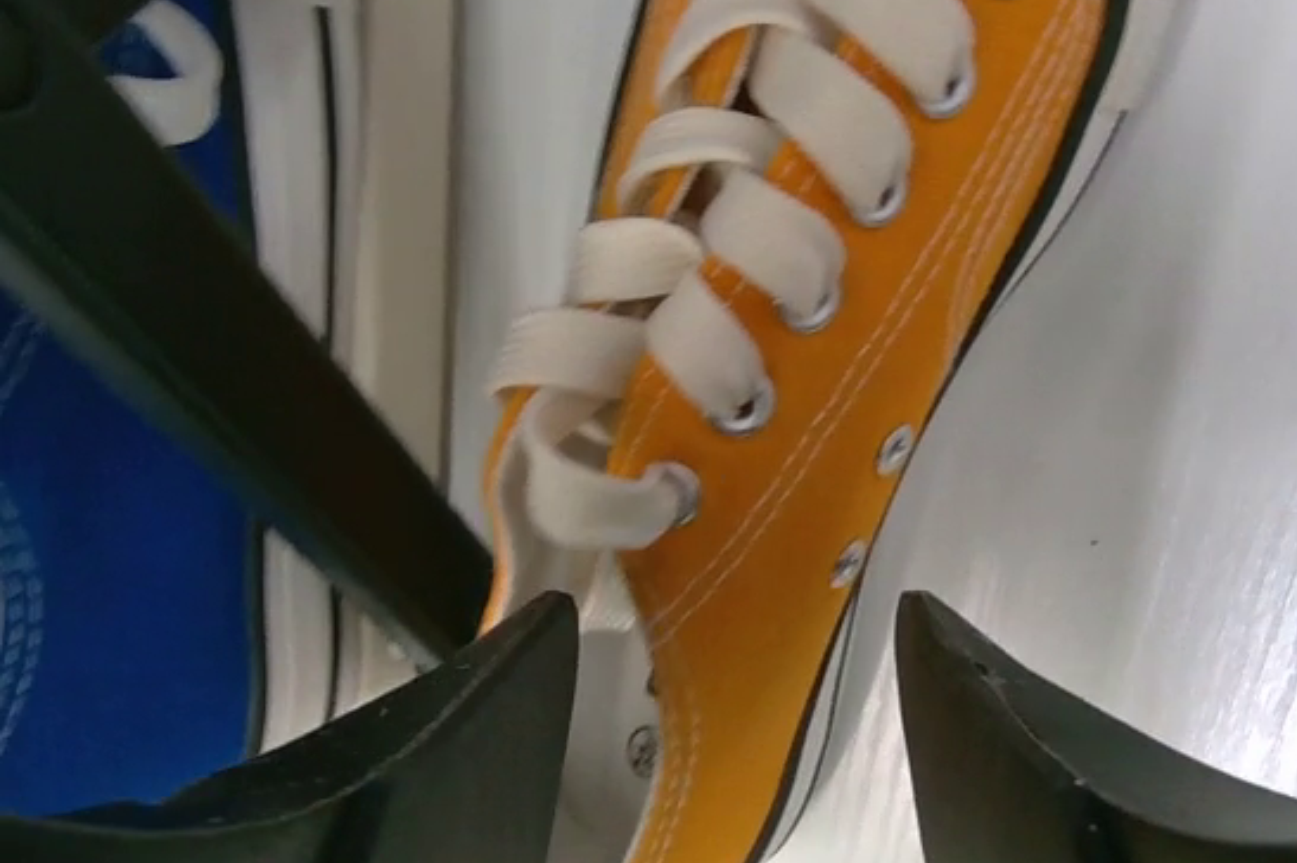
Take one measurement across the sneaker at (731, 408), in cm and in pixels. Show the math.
Physical size ≈ 6.0 cm
Endpoints: (512, 327), (899, 471)
Apparent size = sqrt((899 - 512)^2 + (471 - 327)^2) = 413 px
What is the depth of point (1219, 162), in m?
0.150
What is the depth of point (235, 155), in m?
0.172
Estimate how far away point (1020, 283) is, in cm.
16.6
